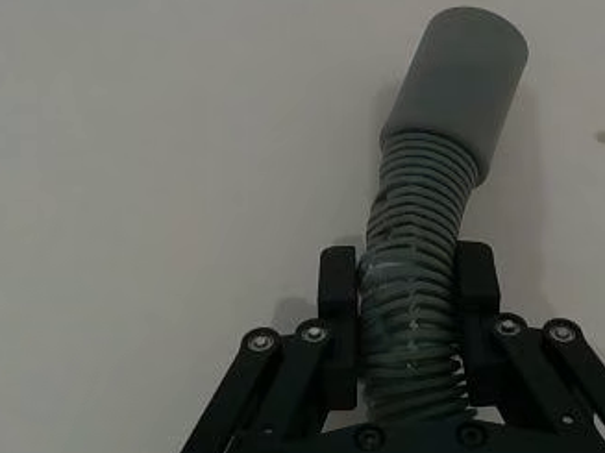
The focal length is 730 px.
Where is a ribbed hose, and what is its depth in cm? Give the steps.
Pixel: (426, 171)
Edge pixels: (359, 275), (452, 278)
Apparent size = √((452 − 359)² + (278 − 275)²) = 93 px
Real size ≈ 2.1 cm
Distance = focal length × real size ÷ apparent size = 730 × 2.1 ÷ 93 = 16.5 cm
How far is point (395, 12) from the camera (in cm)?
21.8
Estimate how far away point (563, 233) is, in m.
0.20
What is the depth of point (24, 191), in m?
0.18
